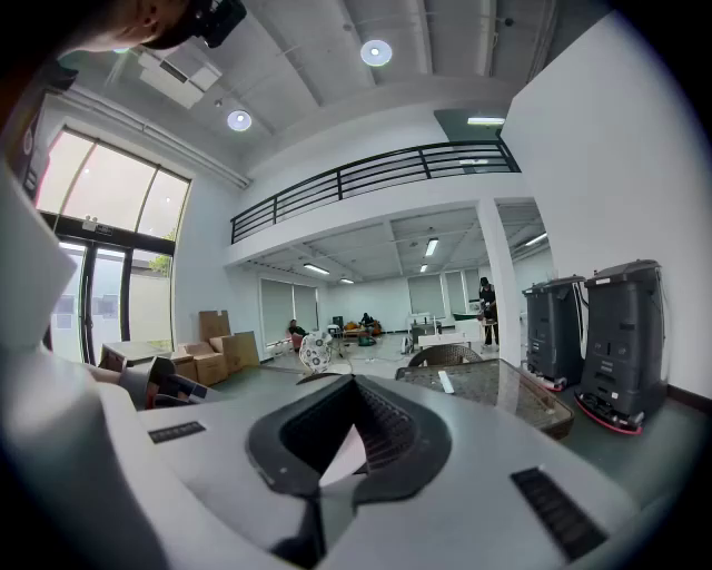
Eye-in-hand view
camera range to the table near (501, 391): 0.48m.
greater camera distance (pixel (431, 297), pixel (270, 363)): Pixel (431, 297).
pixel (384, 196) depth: 2.23m.
